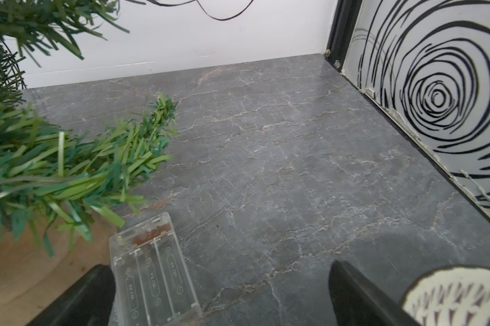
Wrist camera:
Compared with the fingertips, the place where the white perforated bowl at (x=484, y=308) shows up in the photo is lower.
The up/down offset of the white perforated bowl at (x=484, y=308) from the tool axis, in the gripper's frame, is 0.04 metres down.
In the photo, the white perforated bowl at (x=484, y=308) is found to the right of the gripper.
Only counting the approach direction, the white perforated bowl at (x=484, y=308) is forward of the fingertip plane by 0.01 metres.
